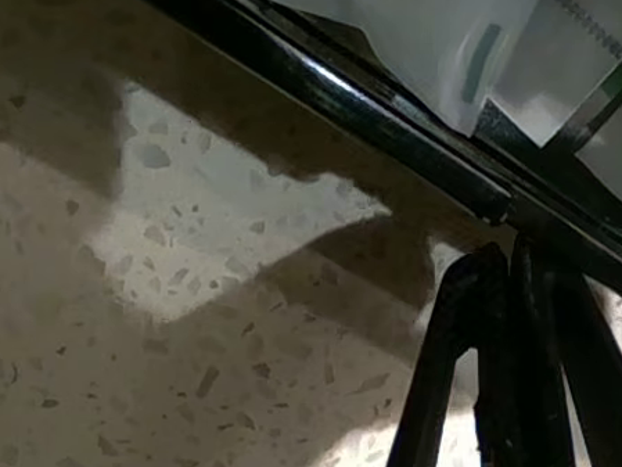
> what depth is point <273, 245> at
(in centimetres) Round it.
about 15 cm
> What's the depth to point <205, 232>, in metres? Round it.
about 0.15 m
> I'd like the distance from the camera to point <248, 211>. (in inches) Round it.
about 6 in
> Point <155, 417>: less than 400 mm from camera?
yes
